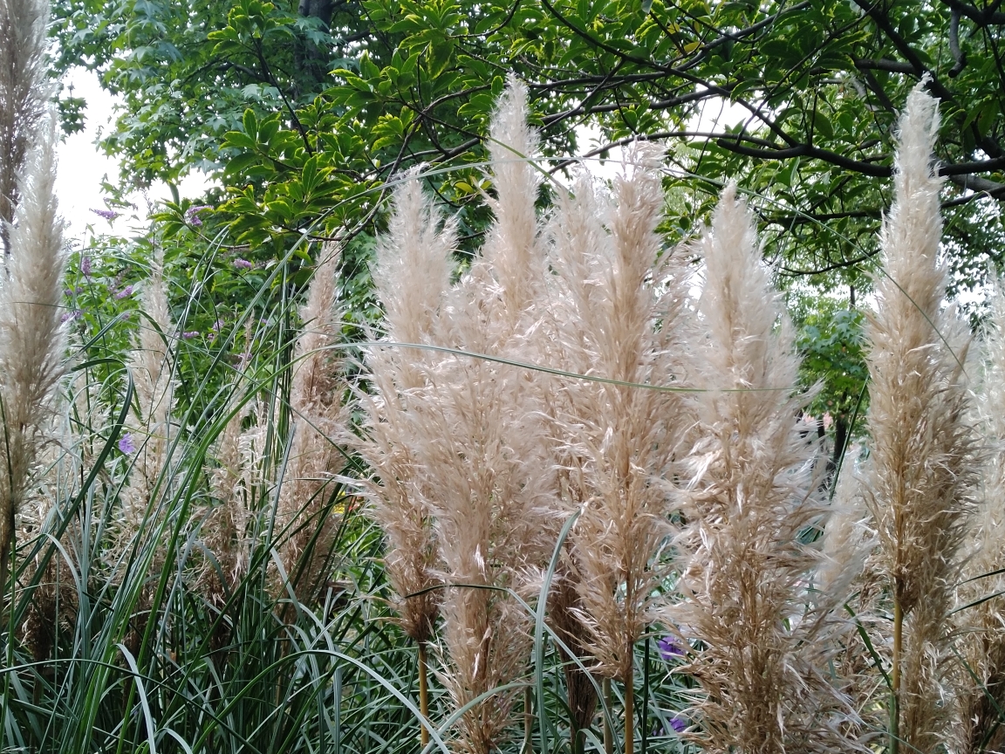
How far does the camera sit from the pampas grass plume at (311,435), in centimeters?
The camera is 149 centimeters from the pampas grass plume at (311,435).
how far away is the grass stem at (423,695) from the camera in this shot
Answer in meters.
Maybe 1.24 meters.
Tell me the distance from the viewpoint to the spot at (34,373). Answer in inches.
44 inches from the camera.
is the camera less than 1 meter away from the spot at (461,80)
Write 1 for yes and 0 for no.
0
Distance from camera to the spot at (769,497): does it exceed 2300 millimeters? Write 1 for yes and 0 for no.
0
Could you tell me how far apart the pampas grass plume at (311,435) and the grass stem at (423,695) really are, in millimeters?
Around 440 millimeters, point to point.
